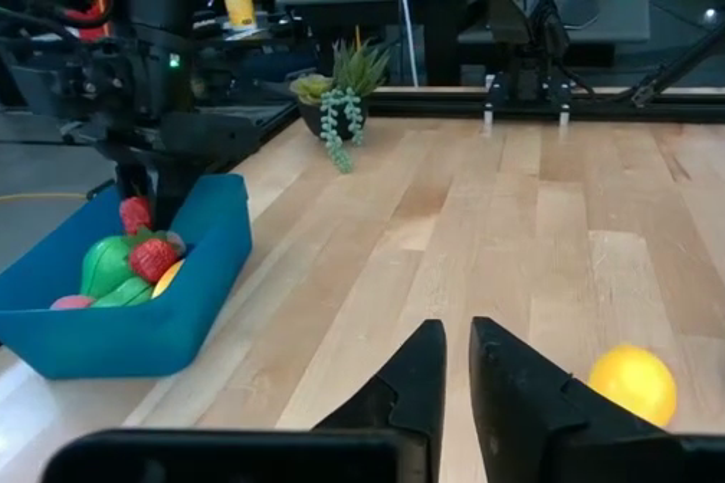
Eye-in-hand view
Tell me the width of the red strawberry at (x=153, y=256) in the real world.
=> about 3.1 centimetres
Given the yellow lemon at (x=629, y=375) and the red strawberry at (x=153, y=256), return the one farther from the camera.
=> the red strawberry
